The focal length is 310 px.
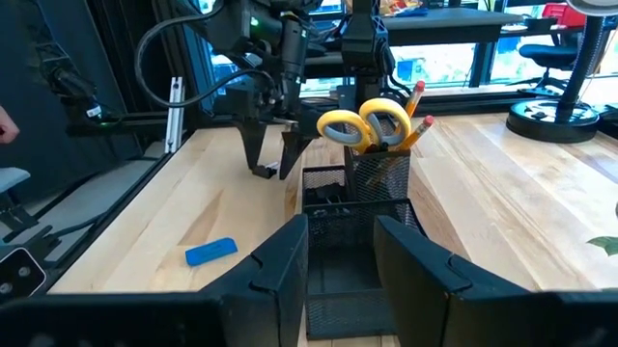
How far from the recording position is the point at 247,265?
0.068 m

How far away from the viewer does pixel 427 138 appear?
0.537 metres

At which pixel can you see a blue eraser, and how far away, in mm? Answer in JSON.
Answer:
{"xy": [210, 252], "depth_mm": 324}

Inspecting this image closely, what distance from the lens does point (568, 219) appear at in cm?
33.5

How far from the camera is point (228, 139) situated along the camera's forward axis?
23.45 inches

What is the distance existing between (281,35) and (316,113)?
0.101 metres

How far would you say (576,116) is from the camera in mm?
500

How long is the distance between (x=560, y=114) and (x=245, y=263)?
0.621 m

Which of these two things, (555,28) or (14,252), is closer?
(14,252)

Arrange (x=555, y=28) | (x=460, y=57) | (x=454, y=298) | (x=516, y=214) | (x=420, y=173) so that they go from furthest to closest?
1. (x=460, y=57)
2. (x=555, y=28)
3. (x=420, y=173)
4. (x=516, y=214)
5. (x=454, y=298)

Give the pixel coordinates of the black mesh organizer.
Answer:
[349, 240]

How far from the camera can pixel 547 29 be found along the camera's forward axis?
2060mm

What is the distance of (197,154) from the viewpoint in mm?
545

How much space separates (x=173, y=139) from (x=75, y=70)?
237 mm

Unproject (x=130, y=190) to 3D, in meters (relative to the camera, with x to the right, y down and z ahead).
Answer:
(-0.266, 0.023, 0.450)

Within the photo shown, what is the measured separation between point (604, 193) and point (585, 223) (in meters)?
0.078

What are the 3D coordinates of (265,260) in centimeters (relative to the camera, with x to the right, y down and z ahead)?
(-1.1, 2.0, 7.1)

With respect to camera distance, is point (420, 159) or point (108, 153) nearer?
point (420, 159)

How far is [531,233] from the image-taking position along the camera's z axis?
1.047 feet
